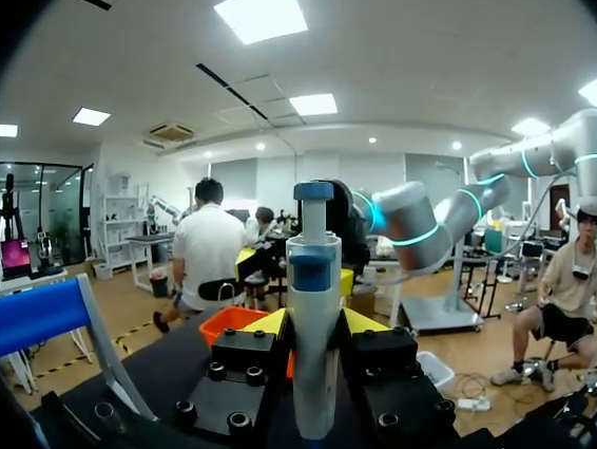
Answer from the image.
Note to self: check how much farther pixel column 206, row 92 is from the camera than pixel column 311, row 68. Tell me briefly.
From the viewpoint, pixel column 206, row 92 is farther than pixel column 311, row 68 by approximately 1.1ft.

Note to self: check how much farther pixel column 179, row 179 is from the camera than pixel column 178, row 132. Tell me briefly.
From the viewpoint, pixel column 179, row 179 is farther than pixel column 178, row 132 by approximately 5.9ft.

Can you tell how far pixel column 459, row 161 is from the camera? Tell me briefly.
The z-distance from the camera to pixel column 459, row 161 is 14.4ft.

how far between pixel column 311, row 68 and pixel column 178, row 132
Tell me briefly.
The 3D distance between pixel column 311, row 68 and pixel column 178, row 132 comes to 9.0ft.

